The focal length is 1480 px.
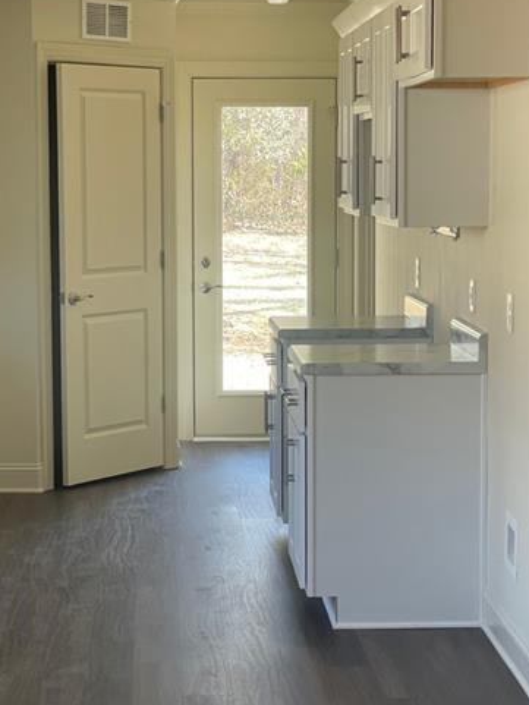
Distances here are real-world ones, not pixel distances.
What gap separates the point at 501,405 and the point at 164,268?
3.30 m

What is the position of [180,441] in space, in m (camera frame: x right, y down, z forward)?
(-0.49, 0.52, 8.61)

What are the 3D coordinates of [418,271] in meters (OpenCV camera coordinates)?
(0.64, -0.33, 6.13)

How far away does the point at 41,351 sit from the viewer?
725cm

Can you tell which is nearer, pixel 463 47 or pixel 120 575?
pixel 463 47

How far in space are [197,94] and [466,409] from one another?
409 cm

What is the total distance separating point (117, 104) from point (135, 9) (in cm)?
48

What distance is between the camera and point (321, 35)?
27.8 ft

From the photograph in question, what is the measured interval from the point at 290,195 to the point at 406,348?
3.41 meters

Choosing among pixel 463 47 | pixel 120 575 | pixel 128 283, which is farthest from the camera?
pixel 128 283

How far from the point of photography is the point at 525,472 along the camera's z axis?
4351 millimetres

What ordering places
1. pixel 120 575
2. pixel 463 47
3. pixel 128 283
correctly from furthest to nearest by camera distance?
pixel 128 283 → pixel 120 575 → pixel 463 47

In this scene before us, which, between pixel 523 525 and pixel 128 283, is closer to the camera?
pixel 523 525

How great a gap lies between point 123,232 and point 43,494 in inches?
54.2

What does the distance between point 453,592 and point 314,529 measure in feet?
1.71

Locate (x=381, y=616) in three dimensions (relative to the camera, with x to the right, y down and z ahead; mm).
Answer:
(393, 885, 4925)

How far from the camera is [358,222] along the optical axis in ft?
27.3

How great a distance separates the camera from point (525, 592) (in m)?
4.36

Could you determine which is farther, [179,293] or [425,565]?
[179,293]

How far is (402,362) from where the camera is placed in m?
4.86

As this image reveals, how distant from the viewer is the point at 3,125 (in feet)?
23.4

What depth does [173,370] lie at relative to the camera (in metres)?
7.73

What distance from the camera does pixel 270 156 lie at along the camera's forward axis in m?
8.57
